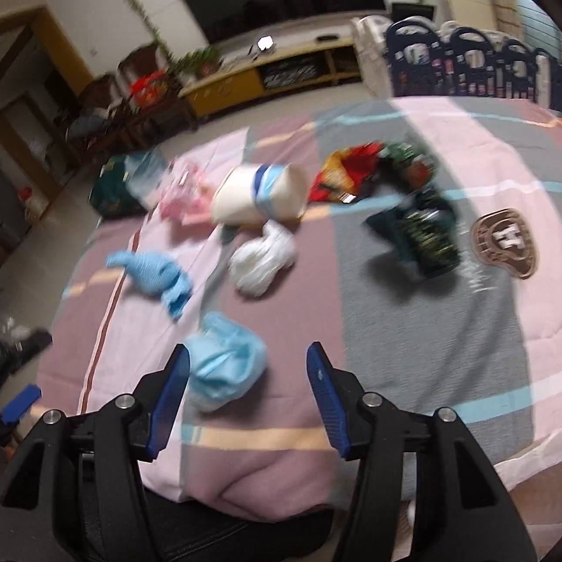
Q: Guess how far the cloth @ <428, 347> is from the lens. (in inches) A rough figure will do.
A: 6 in.
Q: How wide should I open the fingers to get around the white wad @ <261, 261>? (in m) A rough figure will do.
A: 0.04 m.
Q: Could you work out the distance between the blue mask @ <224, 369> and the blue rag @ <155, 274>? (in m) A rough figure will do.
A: 0.15 m.
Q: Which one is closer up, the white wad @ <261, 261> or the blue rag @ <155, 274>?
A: The white wad.
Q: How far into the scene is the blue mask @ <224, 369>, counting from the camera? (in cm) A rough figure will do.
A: 15 cm.
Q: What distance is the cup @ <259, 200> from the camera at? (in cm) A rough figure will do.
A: 24 cm.
